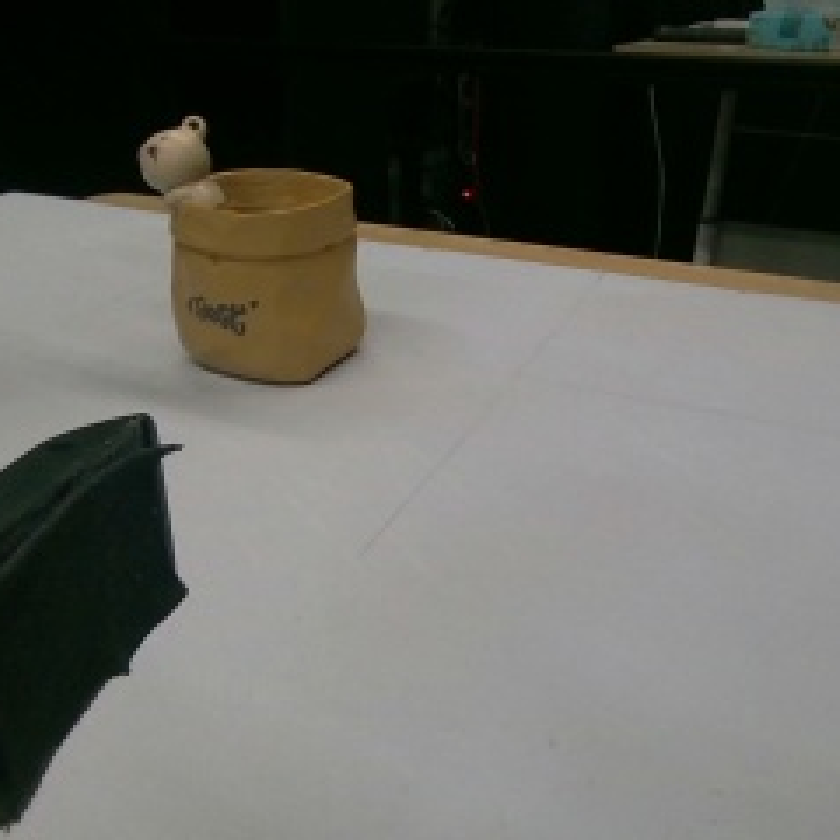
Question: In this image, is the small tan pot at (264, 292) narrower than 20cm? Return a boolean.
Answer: true

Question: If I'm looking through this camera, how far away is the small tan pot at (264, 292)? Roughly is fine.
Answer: 31cm

